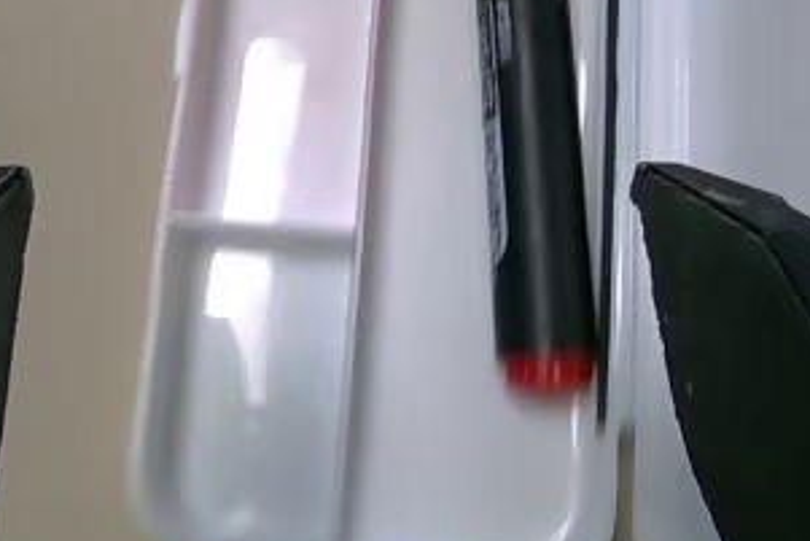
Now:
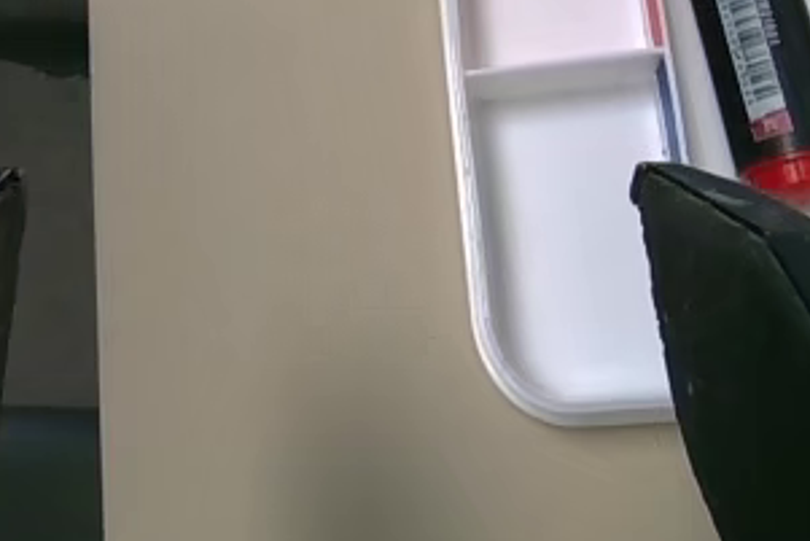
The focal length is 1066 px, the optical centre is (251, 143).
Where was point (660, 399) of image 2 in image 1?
out of view
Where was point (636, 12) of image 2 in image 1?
[351, 186]
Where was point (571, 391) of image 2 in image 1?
[217, 536]
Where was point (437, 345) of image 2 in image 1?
[100, 470]
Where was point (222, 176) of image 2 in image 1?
out of view
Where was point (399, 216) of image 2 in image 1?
[91, 337]
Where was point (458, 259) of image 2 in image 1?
[137, 390]
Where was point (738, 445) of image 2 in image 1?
on the gripper
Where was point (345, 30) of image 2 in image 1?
[80, 139]
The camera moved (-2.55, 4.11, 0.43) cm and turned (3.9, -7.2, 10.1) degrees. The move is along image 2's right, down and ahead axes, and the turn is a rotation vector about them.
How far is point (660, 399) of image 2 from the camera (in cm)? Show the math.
Match in image 1: out of view, so can't triangulate
Estimated depth ≈ 17.7 cm
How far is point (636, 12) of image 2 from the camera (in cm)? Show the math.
Match in image 1: (351, 186)
Lens distortion: small
Corrected for the turn = (351, 186) rotated by (-3.9, 7.2, -10.1) degrees = (501, 230)
Disparity in y = 230 − 12 = 218 px
Pixels from centre = 230 − 143 = 87 px
Depth = (focal length × move down − pixels from centre × move ahead) ÷ disparity = (1066 × 4.11 − 87 × 0.43) ÷ 218 = (4381.26 − 37.41) ÷ 218 = 4343.85 ÷ 218 = 19.9 cm
